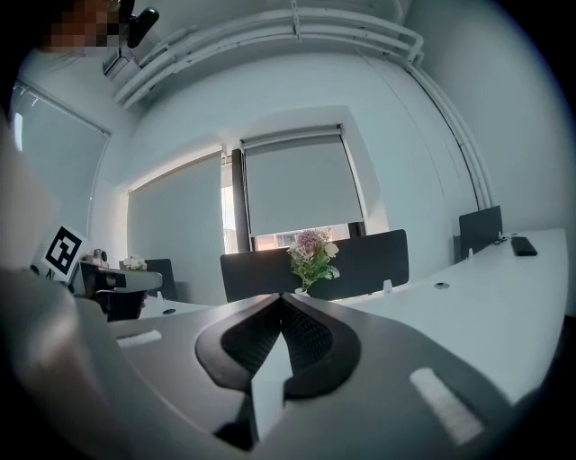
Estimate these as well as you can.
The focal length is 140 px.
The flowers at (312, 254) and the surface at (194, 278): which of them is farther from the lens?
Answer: the surface at (194, 278)
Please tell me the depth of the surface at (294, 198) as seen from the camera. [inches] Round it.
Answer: 31 inches
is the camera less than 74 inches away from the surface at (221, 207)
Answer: yes
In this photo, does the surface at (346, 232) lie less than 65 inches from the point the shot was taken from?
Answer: yes
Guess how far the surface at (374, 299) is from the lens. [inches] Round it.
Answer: 17 inches
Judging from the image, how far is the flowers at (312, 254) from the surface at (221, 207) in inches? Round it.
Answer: 26 inches
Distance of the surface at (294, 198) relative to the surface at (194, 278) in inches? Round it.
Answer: 32 inches
